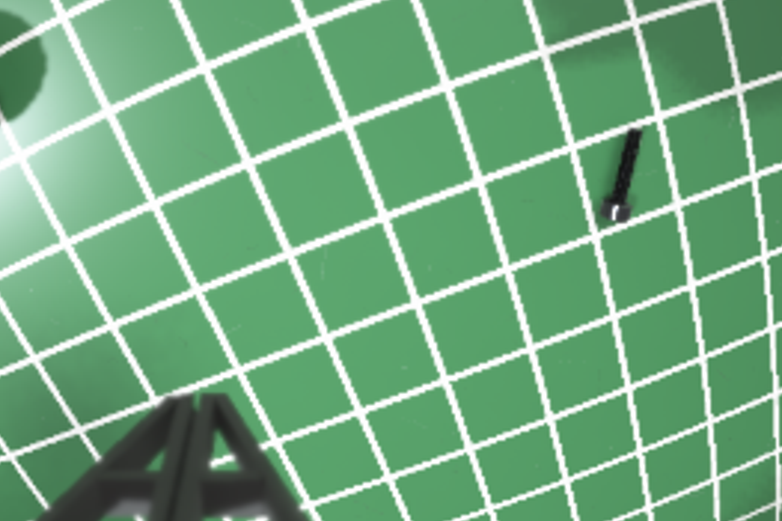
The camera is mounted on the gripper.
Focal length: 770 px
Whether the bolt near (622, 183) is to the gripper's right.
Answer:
yes
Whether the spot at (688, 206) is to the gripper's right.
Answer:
yes
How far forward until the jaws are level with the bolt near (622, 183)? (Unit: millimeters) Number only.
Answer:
154
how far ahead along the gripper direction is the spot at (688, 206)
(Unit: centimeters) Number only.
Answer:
16.2
